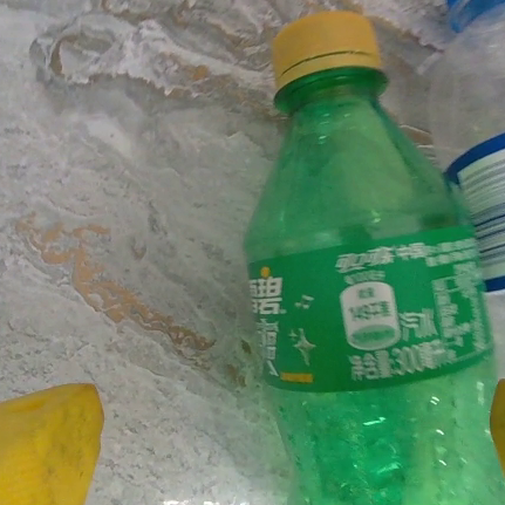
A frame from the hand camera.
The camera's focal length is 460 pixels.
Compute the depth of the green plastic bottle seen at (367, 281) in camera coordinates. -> 0.099 m
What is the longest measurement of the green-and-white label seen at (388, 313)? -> 0.053 m
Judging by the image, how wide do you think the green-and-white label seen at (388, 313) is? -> 0.029 m
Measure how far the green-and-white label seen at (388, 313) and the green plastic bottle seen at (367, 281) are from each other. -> 0.008 m
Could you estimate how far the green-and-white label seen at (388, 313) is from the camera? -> 0.097 m
